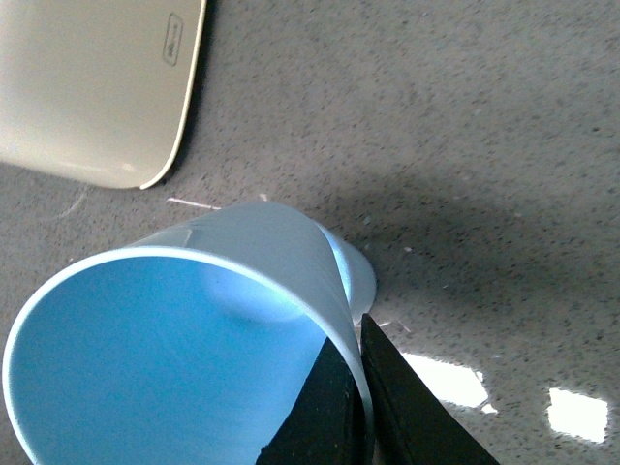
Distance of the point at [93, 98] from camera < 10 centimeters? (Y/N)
N.
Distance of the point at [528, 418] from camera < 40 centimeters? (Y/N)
Y.
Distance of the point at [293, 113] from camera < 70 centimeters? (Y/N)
Y.
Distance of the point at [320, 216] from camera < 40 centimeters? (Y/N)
Y.
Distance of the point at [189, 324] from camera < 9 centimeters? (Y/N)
N.
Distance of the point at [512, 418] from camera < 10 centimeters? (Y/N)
N.
